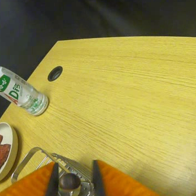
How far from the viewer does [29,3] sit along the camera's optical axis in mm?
559

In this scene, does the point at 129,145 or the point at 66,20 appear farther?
the point at 66,20

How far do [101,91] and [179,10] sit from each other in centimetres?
41.0

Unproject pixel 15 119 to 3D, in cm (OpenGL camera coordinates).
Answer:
(-23.0, -7.2, -46.4)

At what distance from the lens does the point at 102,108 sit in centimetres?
30.7

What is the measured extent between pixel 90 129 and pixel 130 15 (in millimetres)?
529

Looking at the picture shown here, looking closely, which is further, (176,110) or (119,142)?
(119,142)

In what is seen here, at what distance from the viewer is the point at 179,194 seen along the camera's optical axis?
0.531ft

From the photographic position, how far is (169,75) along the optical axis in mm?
256

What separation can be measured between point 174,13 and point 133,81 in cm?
38.1

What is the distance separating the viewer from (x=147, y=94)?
26.4cm

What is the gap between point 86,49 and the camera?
45.0 centimetres

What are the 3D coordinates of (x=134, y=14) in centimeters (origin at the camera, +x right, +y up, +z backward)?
(14.2, 34.6, -58.7)

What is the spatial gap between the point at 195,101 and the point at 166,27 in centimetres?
44.9

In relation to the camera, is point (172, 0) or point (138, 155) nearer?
point (138, 155)

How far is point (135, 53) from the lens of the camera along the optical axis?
1.070ft

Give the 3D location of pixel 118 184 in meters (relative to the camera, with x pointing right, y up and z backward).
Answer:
(0.015, -0.065, -0.107)

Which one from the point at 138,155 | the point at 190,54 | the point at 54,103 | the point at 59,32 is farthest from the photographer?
the point at 59,32

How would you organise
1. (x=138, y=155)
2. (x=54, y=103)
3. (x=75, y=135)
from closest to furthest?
(x=138, y=155), (x=75, y=135), (x=54, y=103)

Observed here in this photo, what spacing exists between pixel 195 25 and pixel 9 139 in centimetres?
65.6

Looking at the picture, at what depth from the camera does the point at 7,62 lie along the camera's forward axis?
1.877 feet

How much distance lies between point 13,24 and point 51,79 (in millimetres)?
312

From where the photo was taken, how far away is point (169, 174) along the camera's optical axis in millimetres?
183
